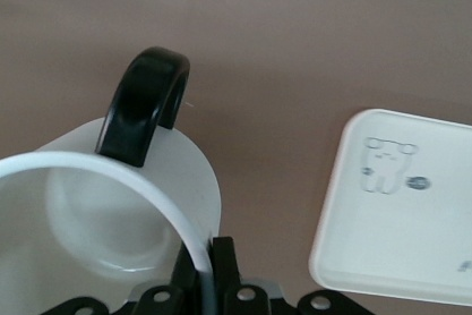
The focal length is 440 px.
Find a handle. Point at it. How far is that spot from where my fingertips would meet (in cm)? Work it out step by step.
Where the fingertips would meet: pixel (211, 261), depth ≈ 16.4 cm
Handle: pixel (151, 90), depth ≈ 13.6 cm
Forward = object depth - fingertip depth = 13.6 - 16.4 = -2.8 cm
Right of the fingertips ≈ -1.7 cm
Down from the fingertips ≈ -6.4 cm
Distance = sqrt(forward^2 + right^2 + down^2) = sqrt((-2.8)^2 + (-1.7)^2 + (-6.4)^2) = 7.2 cm
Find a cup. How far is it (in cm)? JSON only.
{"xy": [83, 215], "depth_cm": 19.8}
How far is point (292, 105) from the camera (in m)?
0.465
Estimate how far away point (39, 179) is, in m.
0.184
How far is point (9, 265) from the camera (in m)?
0.167
